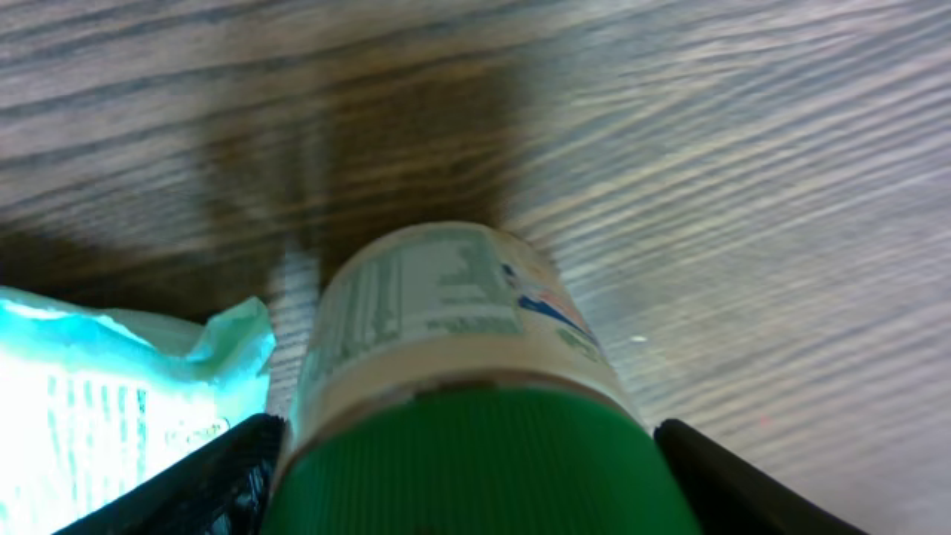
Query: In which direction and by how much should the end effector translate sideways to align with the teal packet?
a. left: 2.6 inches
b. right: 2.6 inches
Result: a
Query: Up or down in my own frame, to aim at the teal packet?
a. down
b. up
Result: b
